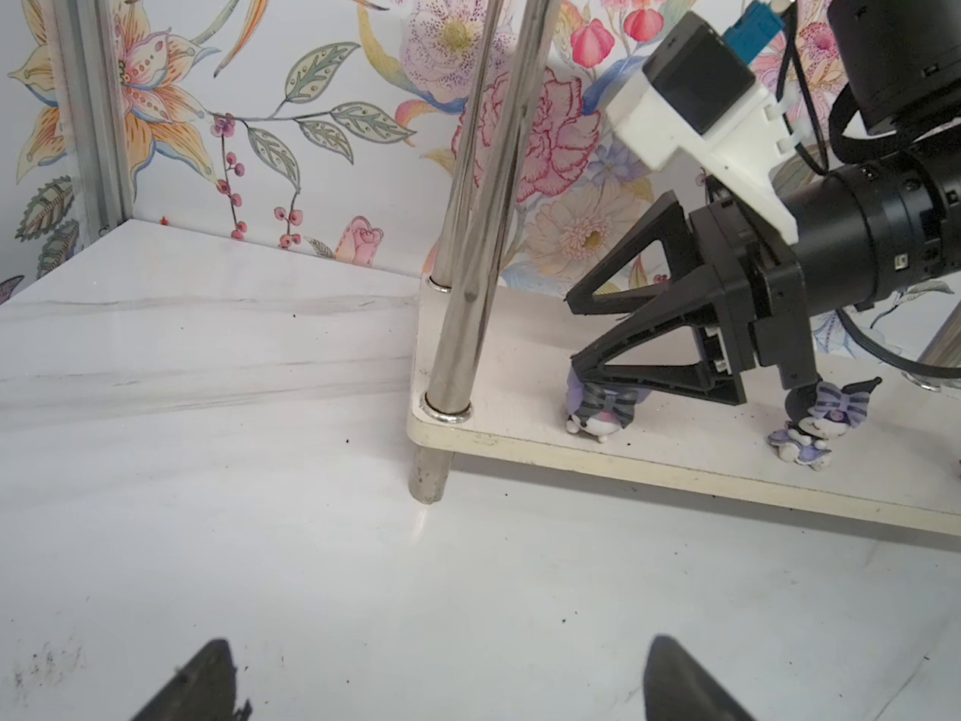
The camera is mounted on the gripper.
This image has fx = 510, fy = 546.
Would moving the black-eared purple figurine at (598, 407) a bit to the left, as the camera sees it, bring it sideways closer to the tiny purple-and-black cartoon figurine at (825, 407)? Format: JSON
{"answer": "no"}
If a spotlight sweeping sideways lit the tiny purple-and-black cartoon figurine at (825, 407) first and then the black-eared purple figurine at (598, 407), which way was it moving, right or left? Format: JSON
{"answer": "left"}
